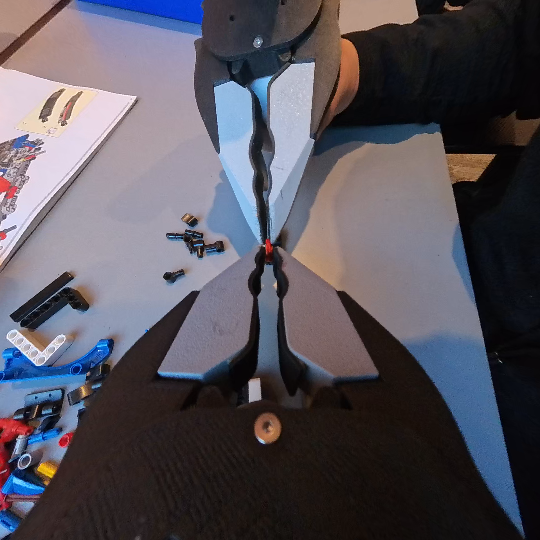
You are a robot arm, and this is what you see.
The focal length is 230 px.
What's the 3D distance point (420, 76) to the instruction booklet at (58, 146), in inches? Just the number. 14.9
What's the 3D distance point (100, 298) to the grey table at (365, 233), in inches? Just the number. 9.1
What's the 3D distance point (61, 34) to point (147, 1), in inches? Just the number. 5.5
What's the 3D distance point (5, 255) to point (187, 163), in inches? Just the number. 6.9
If I'm looking through this camera, how far away is the instruction booklet at (58, 146), in inches? Just the number. 9.6
Compute the depth of the grey table at (365, 233) in camera coordinates. (in inches) Just the number. 8.1
